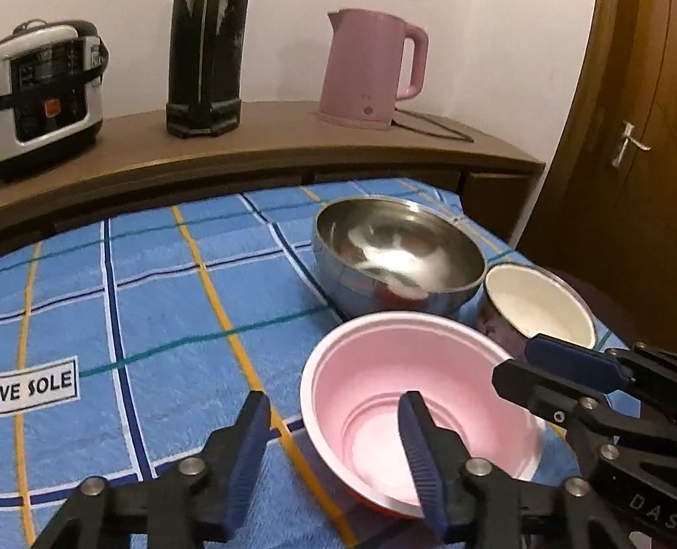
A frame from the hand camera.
Q: How far does the pink bowl seen at (371, 378) lie from the point of view of this shot, in centimetres? Format: JSON
A: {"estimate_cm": 18}
Q: how far past the blue checked cloth seen at (159, 317) is the white enamel bowl seen at (537, 306), depth-wise
I need it in centimetres. Format: JSON
A: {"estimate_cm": 5}
Q: Is point (321, 334) more in the foreground than the steel bowl seen at (399, 255)? Format: JSON
A: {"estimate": true}
Q: Is the wooden counter seen at (215, 160) nearer the camera than the pink kettle seen at (368, 70), or is it the reverse? Format: JSON
A: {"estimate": "wooden counter"}
Q: For the log: distance between the pink kettle seen at (368, 70) and the wooden counter seen at (215, 160), in centimetres? Format: JSON
A: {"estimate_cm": 33}
Q: What's the distance to the black flask seen at (210, 30) from the camera position, in centimetres? Format: JSON
A: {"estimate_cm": 33}
